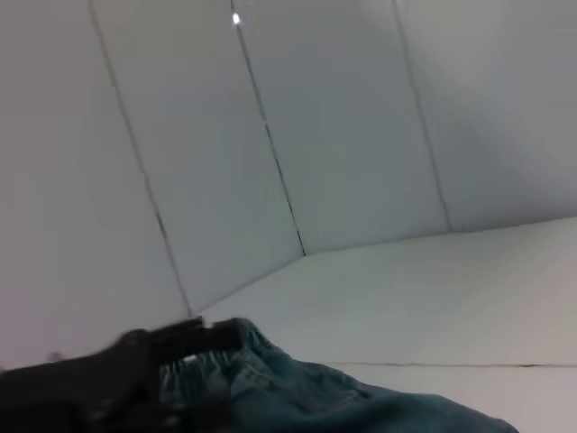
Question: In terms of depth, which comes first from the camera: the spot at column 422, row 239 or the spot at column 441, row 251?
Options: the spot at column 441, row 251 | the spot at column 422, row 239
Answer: the spot at column 441, row 251

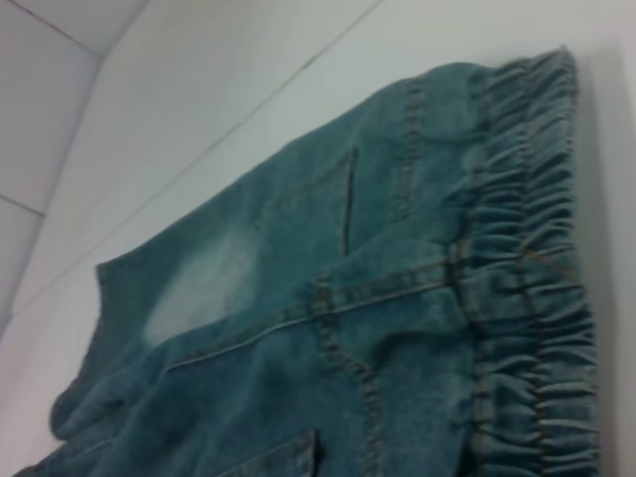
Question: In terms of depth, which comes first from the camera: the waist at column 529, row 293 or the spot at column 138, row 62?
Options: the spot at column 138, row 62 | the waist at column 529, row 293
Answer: the waist at column 529, row 293

